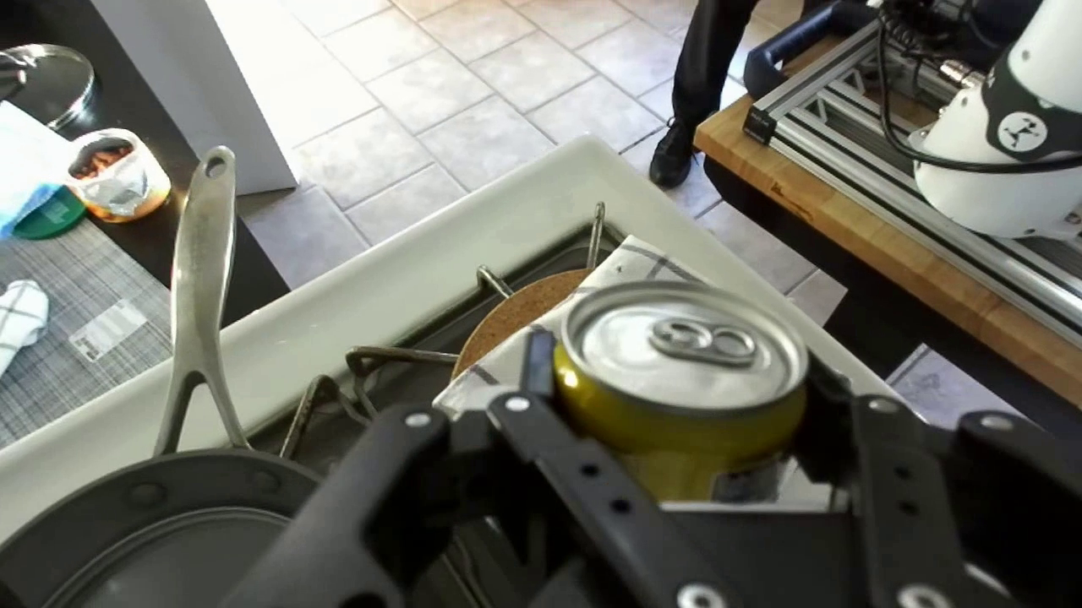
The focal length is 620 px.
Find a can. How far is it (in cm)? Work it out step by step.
Location: (681, 364)
Edges: (557, 385), (805, 398)
Apparent size = √((805 - 557)² + (398 - 385)²) = 248 px
Actual size ≈ 5.4 cm
Distance = focal length · actual size / apparent size = 620 · 5.4 / 248 = 13.5 cm
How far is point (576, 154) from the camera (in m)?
0.50
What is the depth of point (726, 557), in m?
0.09
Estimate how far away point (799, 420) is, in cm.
13.5
